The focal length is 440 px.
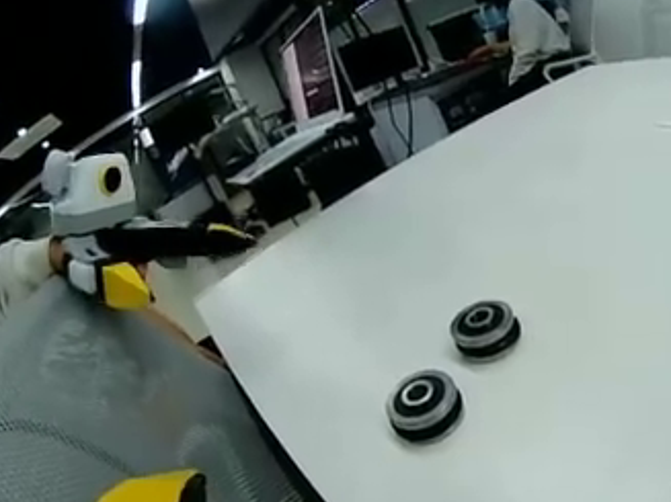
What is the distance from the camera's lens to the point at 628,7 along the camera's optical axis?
6.034 feet

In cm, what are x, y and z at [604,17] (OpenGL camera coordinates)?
(152.5, 147.6, -199.0)

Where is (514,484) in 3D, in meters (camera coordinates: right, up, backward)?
(0.079, -0.109, -0.168)

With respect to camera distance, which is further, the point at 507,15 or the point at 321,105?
the point at 507,15

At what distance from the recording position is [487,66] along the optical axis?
2127mm

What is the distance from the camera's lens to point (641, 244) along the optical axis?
0.879 ft

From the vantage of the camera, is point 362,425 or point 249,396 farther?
point 249,396

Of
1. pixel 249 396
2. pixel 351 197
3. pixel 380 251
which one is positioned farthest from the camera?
pixel 351 197

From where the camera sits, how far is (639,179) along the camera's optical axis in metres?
0.351

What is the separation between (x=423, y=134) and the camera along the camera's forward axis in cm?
232.0

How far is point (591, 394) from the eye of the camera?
0.613 ft

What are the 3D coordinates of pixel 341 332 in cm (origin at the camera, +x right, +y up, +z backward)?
(0.4, -7.0, -36.9)

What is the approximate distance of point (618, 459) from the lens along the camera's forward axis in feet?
0.482

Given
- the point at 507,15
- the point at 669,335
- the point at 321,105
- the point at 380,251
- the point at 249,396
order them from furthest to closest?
the point at 507,15 > the point at 321,105 > the point at 380,251 > the point at 249,396 > the point at 669,335

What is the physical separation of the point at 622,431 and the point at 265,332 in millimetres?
349

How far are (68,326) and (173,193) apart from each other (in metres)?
4.119

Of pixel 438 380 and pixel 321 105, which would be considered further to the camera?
pixel 321 105

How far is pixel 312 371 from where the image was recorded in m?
0.337

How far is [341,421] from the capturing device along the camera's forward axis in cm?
27.0

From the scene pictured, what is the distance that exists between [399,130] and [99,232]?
87.63 inches

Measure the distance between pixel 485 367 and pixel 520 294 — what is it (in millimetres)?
75

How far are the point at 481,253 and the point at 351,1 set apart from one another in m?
4.850

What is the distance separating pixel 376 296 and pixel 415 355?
108 mm
